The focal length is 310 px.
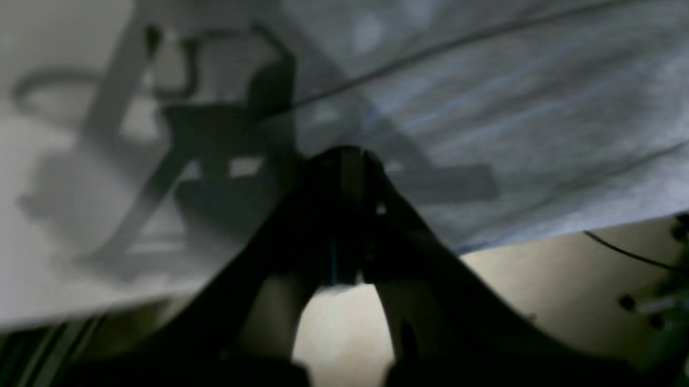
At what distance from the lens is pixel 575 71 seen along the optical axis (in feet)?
0.379

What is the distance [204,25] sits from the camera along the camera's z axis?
88 mm

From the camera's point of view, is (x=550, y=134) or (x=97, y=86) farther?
(x=550, y=134)

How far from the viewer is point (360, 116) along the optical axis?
11.7cm

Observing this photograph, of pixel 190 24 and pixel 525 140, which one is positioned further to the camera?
pixel 525 140

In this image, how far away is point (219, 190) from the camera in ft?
0.376

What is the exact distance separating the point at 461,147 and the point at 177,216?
117 mm

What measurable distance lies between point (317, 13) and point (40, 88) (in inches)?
3.38

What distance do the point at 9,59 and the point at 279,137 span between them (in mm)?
79

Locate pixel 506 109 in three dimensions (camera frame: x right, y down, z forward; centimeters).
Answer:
(6.4, -3.3, 12.2)

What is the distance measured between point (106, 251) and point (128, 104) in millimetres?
64

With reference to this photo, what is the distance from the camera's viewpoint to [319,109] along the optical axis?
0.111 metres

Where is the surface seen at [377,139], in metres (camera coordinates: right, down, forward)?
(0.013, -0.021, 0.123)

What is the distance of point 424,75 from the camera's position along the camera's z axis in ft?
0.371

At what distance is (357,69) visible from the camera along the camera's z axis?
0.348 feet

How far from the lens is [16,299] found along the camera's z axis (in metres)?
0.133

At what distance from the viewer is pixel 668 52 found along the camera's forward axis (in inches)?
4.44

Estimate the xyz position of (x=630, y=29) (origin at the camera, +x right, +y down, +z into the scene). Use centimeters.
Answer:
(10.1, -5.8, 10.7)

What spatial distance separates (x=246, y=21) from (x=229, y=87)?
0.066 feet

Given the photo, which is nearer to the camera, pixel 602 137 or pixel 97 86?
pixel 97 86

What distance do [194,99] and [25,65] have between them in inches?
1.81
